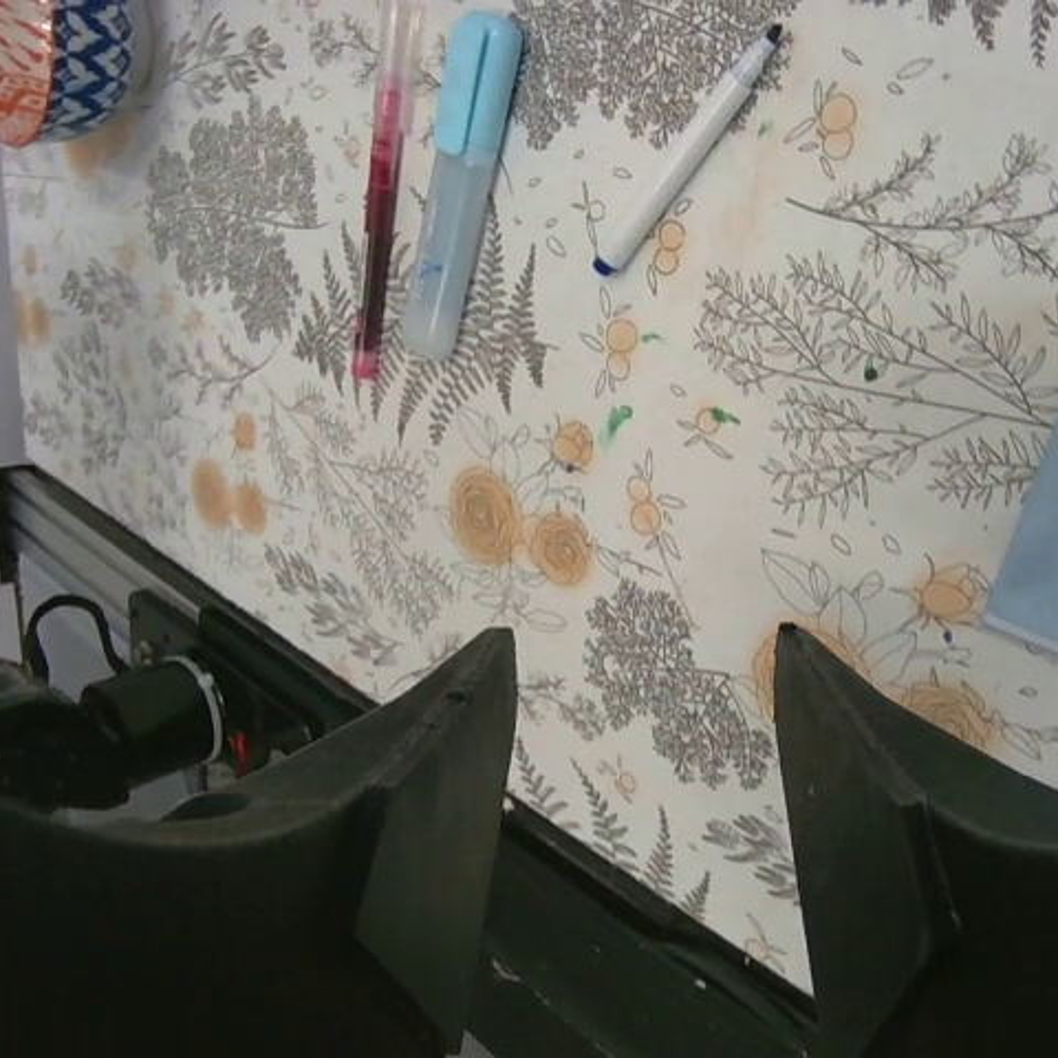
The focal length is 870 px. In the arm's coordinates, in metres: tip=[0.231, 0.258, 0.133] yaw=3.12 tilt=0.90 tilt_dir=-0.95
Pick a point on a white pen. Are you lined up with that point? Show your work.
White pen: at (732, 89)
Going straight down, the gripper lands at: (905, 543)
Error right in the image ~ -0.052 m
Error up in the image ~ 0.125 m
Image right, in the arm's axes = (cos(yaw), sin(yaw)) = (cos(3.12), sin(3.12)) = (-1.000, 0.022)
Image up, in the arm's axes = (-sin(yaw), cos(yaw)) = (-0.022, -1.000)
Move = error right * image right + error up * image up = -0.052 * (-1.000, 0.022) + 0.125 * (-0.022, -1.000) = (0.049, -0.126) m
Goal = tip + move = (0.231, 0.258) + (0.049, -0.126) = (0.280, 0.132) m
Length of the move = sqrt(0.049**2 + (-0.126)**2) = 0.135 m
Lined up (within 0.02 m)? 0.135 >= 0.02, so no
